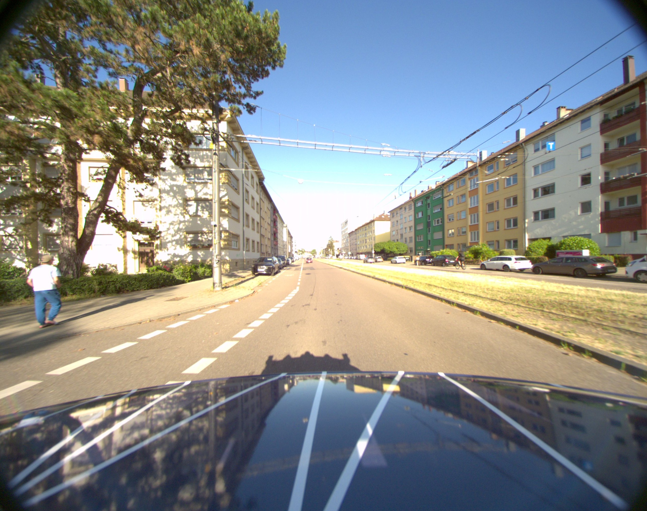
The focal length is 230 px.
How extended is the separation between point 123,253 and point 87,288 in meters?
15.0

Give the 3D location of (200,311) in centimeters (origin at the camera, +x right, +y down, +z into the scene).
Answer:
(-403, 173, 735)

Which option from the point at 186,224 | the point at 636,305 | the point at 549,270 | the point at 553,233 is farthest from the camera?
the point at 553,233

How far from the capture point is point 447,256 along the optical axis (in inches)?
1175

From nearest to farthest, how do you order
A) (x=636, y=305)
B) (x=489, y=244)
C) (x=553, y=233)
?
(x=636, y=305) < (x=553, y=233) < (x=489, y=244)

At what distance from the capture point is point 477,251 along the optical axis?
1314 inches

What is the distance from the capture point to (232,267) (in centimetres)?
2240

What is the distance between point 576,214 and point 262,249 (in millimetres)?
39526

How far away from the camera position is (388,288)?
393 inches

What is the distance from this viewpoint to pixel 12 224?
2030 cm

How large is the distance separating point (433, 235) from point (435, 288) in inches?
1772

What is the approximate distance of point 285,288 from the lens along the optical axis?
12729 mm

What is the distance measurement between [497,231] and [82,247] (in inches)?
1680

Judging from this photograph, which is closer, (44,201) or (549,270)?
(44,201)

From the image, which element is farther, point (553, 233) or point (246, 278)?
point (553, 233)

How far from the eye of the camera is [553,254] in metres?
23.5

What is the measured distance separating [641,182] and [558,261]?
11.3 metres

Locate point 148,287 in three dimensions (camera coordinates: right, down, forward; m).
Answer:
(-8.28, 1.40, 10.66)

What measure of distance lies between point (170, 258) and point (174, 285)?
35.3 feet

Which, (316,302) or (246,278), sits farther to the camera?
(246,278)

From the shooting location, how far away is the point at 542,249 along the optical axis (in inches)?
931

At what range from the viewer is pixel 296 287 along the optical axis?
13105 mm

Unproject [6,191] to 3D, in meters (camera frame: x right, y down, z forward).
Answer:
(-28.29, -5.90, 20.22)
